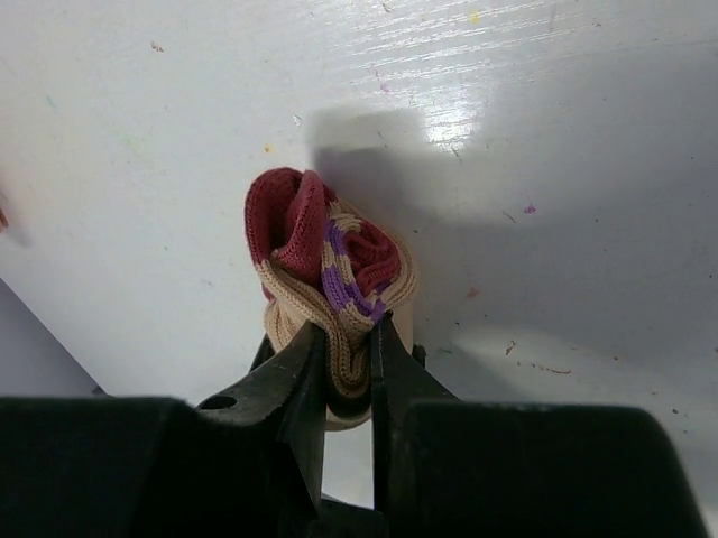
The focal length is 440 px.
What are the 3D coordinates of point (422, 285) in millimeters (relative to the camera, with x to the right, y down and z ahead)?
(21, 7, 167)

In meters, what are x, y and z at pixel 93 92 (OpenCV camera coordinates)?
(-0.125, -0.080, 0.199)

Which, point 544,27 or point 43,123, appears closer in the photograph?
point 544,27

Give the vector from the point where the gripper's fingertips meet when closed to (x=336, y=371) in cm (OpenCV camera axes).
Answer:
(-0.3, 1.1, -2.7)

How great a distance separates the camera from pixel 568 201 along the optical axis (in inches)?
4.69

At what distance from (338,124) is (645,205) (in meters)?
0.091

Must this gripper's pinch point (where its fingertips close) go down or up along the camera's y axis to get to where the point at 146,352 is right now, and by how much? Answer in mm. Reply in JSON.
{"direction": "down", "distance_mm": 61}

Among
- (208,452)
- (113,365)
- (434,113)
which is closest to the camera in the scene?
(208,452)

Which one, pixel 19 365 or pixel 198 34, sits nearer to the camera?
pixel 198 34

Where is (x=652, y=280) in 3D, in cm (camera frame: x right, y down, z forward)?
(7.9, 0.4, 12.1)

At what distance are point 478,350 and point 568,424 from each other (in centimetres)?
14.6

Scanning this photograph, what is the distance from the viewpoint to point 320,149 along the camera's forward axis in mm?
152

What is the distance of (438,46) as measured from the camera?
0.366 ft

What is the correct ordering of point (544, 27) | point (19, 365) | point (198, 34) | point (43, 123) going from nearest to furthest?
point (544, 27), point (198, 34), point (43, 123), point (19, 365)

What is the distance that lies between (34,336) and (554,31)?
70.7 cm

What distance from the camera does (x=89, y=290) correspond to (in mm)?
381

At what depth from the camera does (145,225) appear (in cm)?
25.2

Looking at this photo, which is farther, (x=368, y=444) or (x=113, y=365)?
(x=113, y=365)

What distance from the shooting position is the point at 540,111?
109mm

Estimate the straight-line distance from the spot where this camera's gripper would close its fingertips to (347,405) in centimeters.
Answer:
3.3

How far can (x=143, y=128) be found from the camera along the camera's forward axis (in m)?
0.196

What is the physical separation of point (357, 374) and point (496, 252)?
59 millimetres

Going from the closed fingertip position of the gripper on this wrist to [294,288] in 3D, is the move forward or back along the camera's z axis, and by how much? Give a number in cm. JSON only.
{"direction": "back", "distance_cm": 2.3}

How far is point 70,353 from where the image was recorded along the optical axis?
59.4 centimetres

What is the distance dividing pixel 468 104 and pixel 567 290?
65mm

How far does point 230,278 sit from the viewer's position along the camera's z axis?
239 mm

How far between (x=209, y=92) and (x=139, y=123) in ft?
0.181
